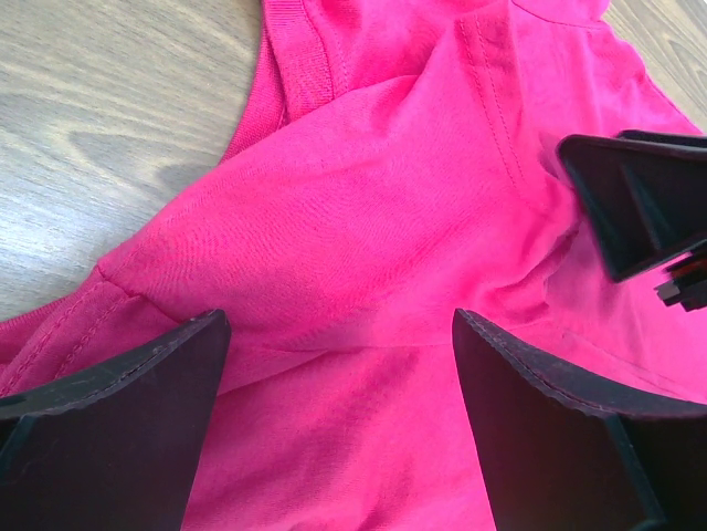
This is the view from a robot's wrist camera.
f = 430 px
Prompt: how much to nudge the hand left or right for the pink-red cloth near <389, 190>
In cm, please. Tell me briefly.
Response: About 2.0 cm to the right, I think.

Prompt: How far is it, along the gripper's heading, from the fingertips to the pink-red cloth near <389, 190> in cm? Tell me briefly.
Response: 5.8 cm ahead.

